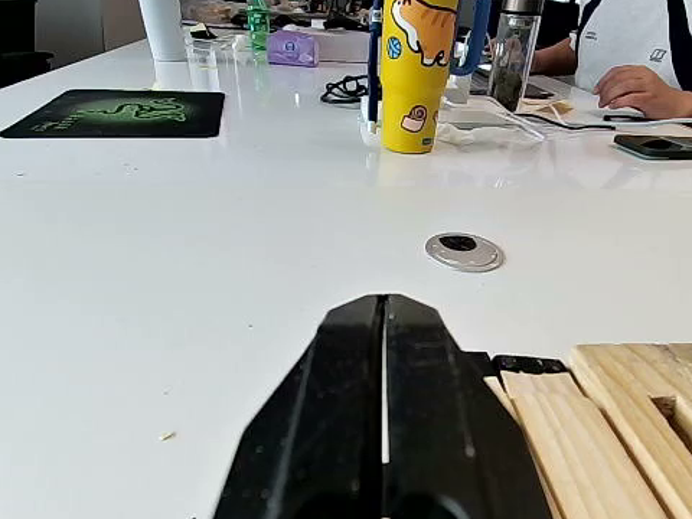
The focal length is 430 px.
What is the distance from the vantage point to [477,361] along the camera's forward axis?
0.654 ft

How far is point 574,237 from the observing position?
359 mm

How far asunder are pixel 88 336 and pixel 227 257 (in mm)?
101

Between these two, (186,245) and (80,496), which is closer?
(80,496)

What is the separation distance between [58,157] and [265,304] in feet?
1.196

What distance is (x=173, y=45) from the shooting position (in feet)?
3.598

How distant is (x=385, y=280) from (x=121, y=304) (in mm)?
160

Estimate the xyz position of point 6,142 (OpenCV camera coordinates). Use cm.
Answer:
(-38.1, -13.1, 53.0)

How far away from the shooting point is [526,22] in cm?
70.8

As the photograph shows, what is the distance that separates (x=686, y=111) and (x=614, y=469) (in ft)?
2.941

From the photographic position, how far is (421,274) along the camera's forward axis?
0.302 meters

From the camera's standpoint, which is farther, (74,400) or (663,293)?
(663,293)

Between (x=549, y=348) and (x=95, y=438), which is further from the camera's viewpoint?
(x=549, y=348)

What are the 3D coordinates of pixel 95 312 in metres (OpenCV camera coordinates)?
(-0.142, 0.030, 0.260)

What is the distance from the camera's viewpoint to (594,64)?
3.363ft

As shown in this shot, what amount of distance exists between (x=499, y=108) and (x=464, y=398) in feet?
2.360

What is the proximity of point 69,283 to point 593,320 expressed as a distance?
325 millimetres

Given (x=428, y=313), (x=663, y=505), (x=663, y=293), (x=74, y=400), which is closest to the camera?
(x=428, y=313)

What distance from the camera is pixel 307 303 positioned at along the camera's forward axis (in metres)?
0.270

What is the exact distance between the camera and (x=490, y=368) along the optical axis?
19.4 centimetres

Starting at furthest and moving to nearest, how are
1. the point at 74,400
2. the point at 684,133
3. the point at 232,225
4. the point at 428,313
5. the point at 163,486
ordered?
the point at 684,133 → the point at 232,225 → the point at 74,400 → the point at 163,486 → the point at 428,313

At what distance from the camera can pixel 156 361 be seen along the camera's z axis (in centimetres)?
22.5

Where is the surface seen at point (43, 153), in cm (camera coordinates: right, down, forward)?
(-32.1, -11.2, 50.0)
